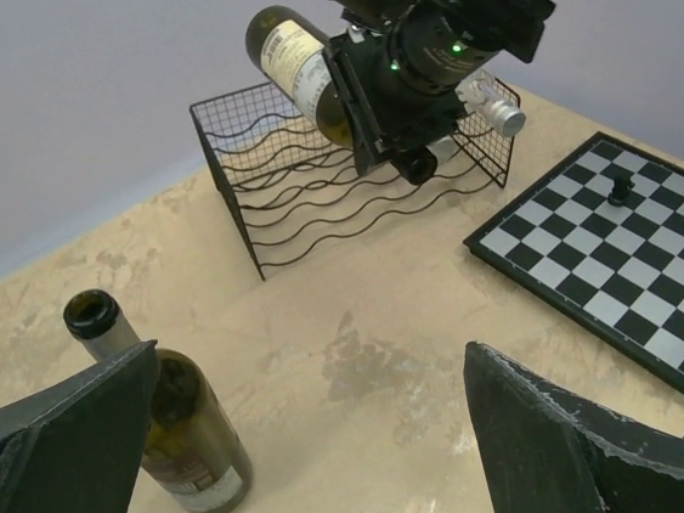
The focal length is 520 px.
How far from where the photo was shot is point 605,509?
2.86 inches

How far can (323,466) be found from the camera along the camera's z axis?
50.7 cm

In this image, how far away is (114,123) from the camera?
2.384 ft

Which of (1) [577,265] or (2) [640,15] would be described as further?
(2) [640,15]

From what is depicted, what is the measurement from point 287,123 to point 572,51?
0.472 meters

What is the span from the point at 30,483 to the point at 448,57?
11.64 inches

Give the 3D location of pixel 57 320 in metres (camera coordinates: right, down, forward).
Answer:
(-0.356, 0.080, 0.646)

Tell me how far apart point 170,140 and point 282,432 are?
48.9 cm

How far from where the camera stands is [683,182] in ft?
2.296

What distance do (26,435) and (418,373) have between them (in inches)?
20.11

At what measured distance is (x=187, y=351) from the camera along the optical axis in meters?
0.602

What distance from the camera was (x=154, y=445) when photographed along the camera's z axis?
35.3 centimetres

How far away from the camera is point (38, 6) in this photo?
0.597 m

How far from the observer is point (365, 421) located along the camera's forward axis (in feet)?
1.753

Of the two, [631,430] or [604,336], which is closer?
[631,430]

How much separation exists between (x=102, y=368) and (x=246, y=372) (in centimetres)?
47.7

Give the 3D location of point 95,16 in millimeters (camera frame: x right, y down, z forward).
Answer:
(-304, -296, 641)

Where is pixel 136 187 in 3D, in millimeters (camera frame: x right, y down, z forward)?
(-311, -104, 789)

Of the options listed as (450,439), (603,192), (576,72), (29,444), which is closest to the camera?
(29,444)

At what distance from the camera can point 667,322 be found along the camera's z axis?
1.844 ft

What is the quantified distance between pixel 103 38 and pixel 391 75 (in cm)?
48.0

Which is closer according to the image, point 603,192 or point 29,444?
point 29,444

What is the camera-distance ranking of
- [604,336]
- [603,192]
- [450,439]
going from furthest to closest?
[603,192]
[604,336]
[450,439]
